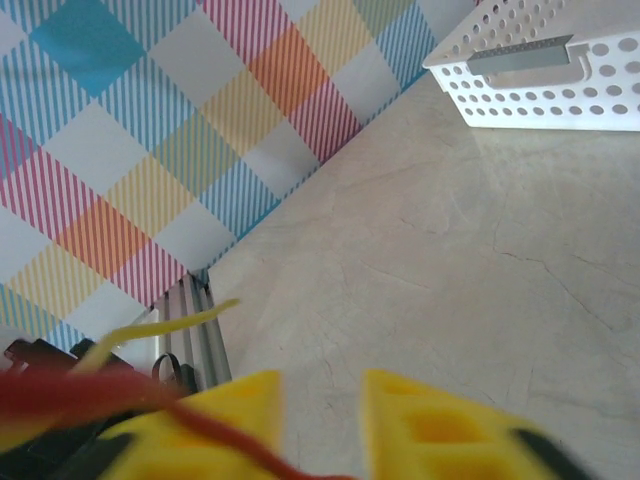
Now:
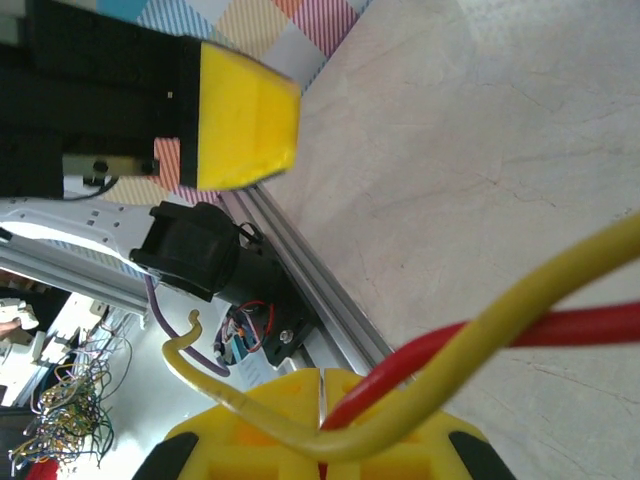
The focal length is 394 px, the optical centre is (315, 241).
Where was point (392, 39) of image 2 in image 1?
[393, 162]
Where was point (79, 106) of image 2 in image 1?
out of view
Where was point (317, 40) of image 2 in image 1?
[312, 142]
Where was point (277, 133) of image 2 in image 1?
moved
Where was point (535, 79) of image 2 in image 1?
[581, 268]
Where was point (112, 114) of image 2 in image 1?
moved
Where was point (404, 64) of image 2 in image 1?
[403, 195]
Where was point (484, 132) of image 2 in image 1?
[501, 327]
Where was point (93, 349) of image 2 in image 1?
out of view
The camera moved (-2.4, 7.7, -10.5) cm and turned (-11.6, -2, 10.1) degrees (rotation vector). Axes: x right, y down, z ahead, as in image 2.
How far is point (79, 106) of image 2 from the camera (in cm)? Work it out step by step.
Match in image 1: out of view, so can't triangulate
Depth by eye ≈ 14.2 cm
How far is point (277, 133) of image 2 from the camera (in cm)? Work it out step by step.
Match in image 1: it moved, so can't triangulate
Depth by eye ≈ 13.0 cm
